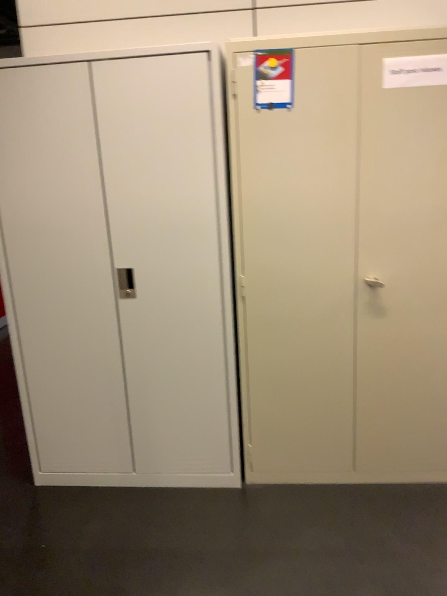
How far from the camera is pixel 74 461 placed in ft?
7.68

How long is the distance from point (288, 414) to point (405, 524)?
629mm

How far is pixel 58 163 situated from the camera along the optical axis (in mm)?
2012

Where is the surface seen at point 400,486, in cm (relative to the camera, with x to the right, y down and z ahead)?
(80, 88, 224)

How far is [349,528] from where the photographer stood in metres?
2.01

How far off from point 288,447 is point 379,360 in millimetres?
569

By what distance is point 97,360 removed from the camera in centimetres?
221

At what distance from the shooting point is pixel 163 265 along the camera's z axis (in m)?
2.08

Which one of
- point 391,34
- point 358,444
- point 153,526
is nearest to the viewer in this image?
point 391,34

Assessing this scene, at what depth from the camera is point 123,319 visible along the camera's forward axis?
215 centimetres

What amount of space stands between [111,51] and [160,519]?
211cm

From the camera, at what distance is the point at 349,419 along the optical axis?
222 cm

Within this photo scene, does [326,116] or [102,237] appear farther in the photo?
[102,237]

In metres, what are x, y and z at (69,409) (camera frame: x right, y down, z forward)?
(-0.70, 0.54, 2.29)

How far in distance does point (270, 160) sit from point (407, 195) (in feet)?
1.84

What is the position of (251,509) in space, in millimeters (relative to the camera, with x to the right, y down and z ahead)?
(125, 942, 2145)

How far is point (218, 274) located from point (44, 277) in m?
0.76

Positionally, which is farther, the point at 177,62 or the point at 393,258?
the point at 393,258

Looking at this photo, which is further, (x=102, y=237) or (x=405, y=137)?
(x=102, y=237)

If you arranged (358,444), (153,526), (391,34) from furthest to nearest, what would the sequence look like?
1. (358,444)
2. (153,526)
3. (391,34)

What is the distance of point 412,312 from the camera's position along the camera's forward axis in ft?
6.84

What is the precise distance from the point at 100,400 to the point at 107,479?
396mm

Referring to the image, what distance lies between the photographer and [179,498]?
224cm
